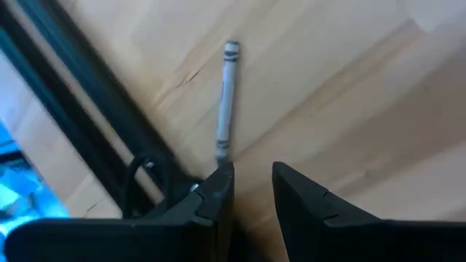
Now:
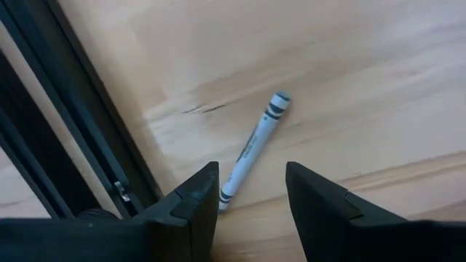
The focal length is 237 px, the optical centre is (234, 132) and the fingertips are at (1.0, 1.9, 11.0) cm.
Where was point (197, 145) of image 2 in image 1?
[193, 110]
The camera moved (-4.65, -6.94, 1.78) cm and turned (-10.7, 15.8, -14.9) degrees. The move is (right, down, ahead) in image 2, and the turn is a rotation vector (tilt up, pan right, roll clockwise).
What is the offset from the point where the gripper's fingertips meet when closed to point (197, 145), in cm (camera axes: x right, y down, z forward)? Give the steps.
In image 1: (193, 110)
Lens distortion: small
Without the rotation = (193, 110) rotated by (10.7, -15.8, 14.9) degrees = (132, 40)
Disparity in y = 40 - 145 = -105 px
Pixels from centre = 40 - 132 = -92 px
Depth = (focal length * move down - pixels from centre * move ahead) / disparity = (237 * (-6.94) - (-92) * 1.78) / (-105) = (-1644.78 - (-163.76)) / (-105) = -1481.02 / (-105) = 14.1 cm
Right of the camera = (x - centre x) * depth / focal length = (197 - 234) * 14.1 / 237 = -2.2 cm
Down from the camera = (y - centre y) * depth / focal length = (145 - 132) * 14.1 / 237 = 0.8 cm
From the fingertips = (right, down, depth) - fingertips = (-2.2, 0.8, 14.1) - (1.0, 1.9, 11.0) = (-3.2, -1.1, 3.1) cm
Between the fingers? no
